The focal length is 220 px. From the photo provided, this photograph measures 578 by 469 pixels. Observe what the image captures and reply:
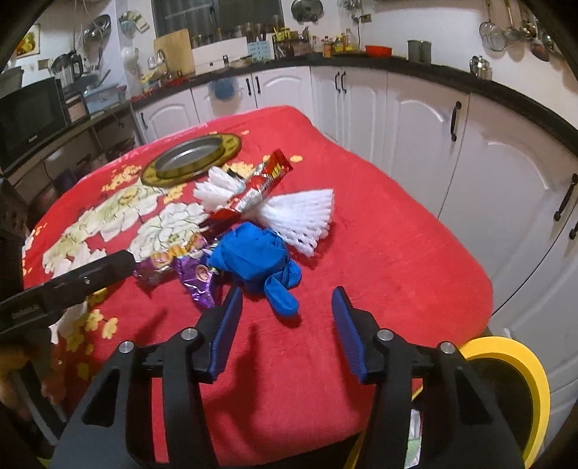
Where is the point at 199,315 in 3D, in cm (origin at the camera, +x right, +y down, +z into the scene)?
(-6.7, 6.0, 15.3)

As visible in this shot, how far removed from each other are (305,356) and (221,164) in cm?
29.0

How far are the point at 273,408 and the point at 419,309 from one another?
0.399 ft

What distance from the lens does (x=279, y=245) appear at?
0.16 metres

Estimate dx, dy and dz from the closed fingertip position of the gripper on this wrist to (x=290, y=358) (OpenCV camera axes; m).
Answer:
(0.001, 0.041, -0.003)

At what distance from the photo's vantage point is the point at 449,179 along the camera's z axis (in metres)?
0.55

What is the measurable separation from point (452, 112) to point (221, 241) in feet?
2.21

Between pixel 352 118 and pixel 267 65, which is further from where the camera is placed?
pixel 267 65

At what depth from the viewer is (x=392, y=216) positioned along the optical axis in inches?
7.96

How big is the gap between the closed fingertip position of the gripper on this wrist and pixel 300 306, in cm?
2.8

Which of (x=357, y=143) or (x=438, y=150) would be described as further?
(x=357, y=143)

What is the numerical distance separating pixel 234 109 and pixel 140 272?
1.46 meters

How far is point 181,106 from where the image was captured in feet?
3.83

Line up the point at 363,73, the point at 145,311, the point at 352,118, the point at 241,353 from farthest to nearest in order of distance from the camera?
the point at 352,118 → the point at 363,73 → the point at 145,311 → the point at 241,353

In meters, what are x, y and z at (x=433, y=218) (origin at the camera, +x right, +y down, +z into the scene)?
(0.156, -0.019, 0.200)

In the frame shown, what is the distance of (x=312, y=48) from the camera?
1.40m

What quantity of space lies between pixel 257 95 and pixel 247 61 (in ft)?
1.63

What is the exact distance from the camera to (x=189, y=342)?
0.07m

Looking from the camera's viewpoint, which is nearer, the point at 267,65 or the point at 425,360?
the point at 425,360

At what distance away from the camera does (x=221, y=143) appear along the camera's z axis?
0.35 meters

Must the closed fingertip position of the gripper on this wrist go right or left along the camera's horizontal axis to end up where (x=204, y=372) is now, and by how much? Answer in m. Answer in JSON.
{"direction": "left", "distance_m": 0.029}

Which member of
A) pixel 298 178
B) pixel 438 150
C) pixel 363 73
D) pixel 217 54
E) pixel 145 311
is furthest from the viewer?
pixel 217 54

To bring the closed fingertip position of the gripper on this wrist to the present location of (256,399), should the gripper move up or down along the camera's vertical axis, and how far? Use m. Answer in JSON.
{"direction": "down", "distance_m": 0.064}

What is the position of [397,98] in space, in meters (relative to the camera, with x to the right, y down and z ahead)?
(0.416, -0.522, 0.639)

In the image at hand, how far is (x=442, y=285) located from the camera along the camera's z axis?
0.14 metres

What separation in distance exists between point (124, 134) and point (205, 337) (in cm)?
171.3

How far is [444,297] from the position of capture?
5.47 inches
